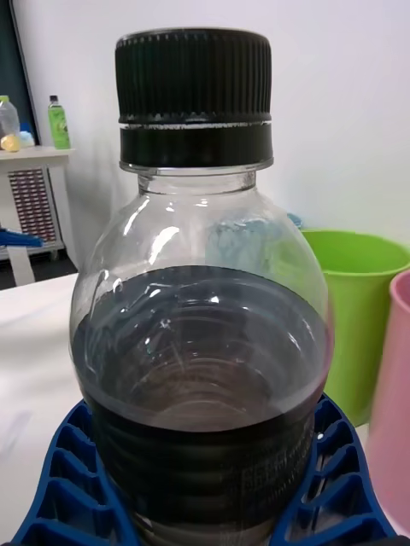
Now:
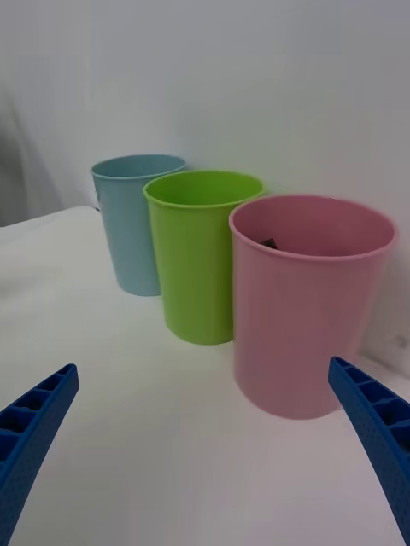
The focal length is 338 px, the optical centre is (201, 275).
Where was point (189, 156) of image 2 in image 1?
[302, 214]
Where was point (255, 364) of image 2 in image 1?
out of view
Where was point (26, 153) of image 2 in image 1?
[118, 200]
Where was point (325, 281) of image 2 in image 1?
out of view
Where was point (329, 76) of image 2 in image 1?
out of view
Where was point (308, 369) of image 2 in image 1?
out of view
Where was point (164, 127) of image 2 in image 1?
[275, 183]
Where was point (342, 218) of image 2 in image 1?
out of view
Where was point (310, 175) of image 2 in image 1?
out of view
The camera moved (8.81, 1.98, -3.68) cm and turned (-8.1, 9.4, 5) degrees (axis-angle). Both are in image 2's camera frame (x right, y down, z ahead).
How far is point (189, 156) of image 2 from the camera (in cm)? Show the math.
In image 1: (302, 214)
Lens distortion: small
Without the rotation = (302, 214) rotated by (8.1, -9.4, -5) degrees = (239, 160)
Parallax in x = 239 - 189 = 50 px
Pixels from centre = 239 - 201 = 38 px
Depth = (focal length * move right - pixels from centre * move ahead) / parallax = (338 * 8.81 - 38 * (-3.68)) / 50 = (2977.78 - (-139.84)) / 50 = 3117.62 / 50 = 62.4 cm
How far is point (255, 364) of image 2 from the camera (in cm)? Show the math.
In image 1: out of view, so can't triangulate
Depth by eye: about 38.1 cm
